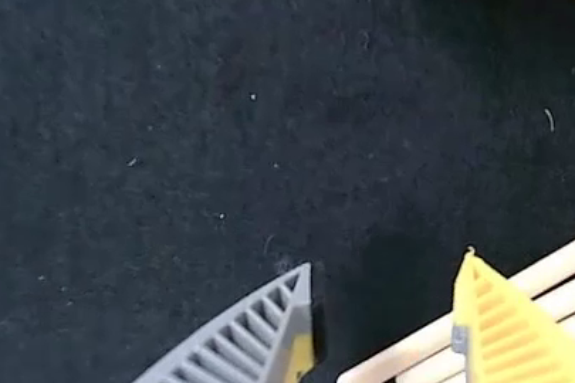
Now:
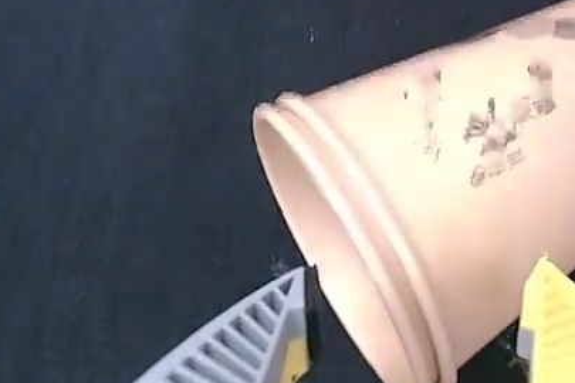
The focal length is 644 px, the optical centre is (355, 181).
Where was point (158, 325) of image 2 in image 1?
out of view
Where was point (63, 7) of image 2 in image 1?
out of view
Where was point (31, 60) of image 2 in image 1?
out of view
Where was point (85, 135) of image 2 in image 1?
out of view
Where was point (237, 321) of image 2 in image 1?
on the gripper
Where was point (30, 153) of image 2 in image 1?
out of view
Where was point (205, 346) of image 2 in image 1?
on the gripper
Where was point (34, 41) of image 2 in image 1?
out of view
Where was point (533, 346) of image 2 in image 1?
on the gripper
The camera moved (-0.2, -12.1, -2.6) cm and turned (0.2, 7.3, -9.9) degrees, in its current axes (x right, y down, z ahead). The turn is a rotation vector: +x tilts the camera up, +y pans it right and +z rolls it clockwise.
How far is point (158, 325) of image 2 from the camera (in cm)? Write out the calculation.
In image 1: out of view, so can't triangulate
Estimated depth: about 17.7 cm
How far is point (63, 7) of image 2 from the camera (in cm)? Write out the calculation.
In image 1: out of view, so can't triangulate
Estimated depth: about 19.2 cm
